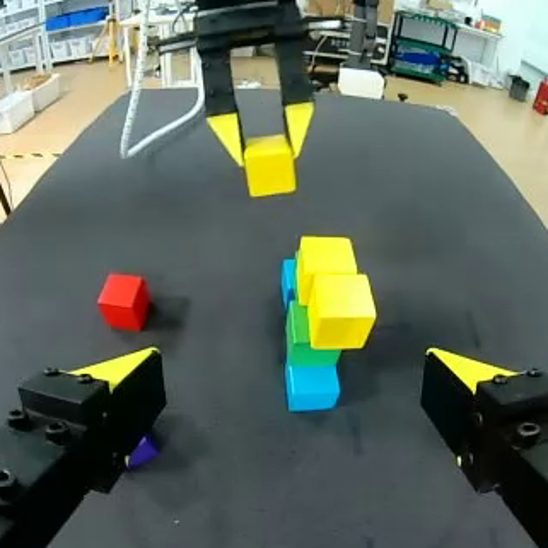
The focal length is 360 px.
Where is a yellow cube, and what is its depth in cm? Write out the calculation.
Position in the image: (342, 301)
Edges: (341, 275), (341, 349)
Apparent size = 349 − 275 = 74 px
True size ≈ 4.0 cm
Distance from the camera = focal length × true size ÷ apparent size = 360 × 4.0 ÷ 74 = 19.5 cm
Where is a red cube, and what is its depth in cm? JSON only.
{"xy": [122, 301], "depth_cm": 23.3}
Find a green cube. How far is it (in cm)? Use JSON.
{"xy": [301, 355], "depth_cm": 20.4}
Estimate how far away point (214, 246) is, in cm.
32.8
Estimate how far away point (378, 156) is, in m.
0.494
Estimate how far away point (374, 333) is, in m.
0.272
